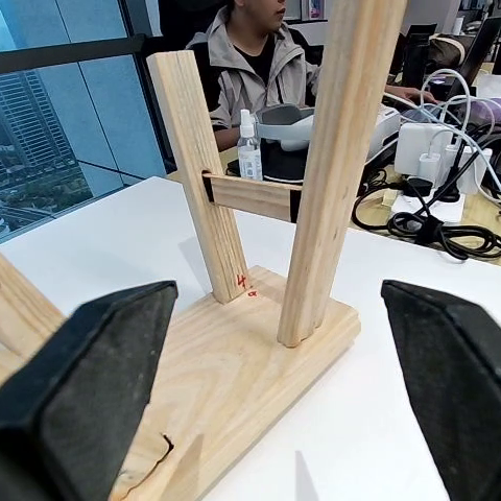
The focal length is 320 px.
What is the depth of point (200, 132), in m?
0.229
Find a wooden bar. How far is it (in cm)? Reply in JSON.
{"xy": [174, 72], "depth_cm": 20.5}
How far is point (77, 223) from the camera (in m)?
0.514
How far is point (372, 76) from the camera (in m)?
0.136
